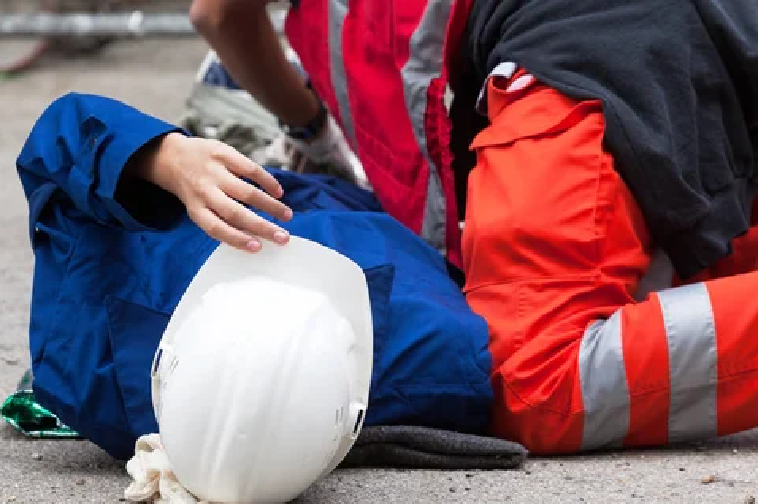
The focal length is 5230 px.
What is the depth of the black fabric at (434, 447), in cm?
601.4
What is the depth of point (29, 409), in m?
6.20
